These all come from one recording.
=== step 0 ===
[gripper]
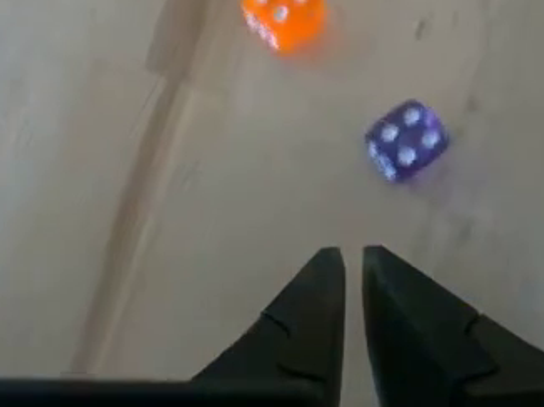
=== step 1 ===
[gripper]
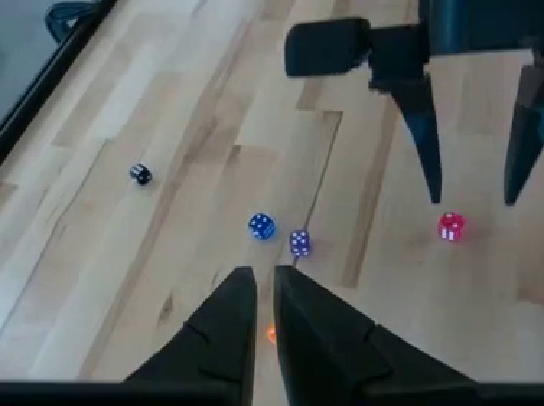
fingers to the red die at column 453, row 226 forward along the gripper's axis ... 17 cm
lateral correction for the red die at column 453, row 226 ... Right
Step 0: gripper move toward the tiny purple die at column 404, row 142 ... Right 1 cm, then up 2 cm, then forward 1 cm
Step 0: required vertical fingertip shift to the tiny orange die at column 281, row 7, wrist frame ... Up 5 cm
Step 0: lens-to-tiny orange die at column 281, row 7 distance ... 12 cm
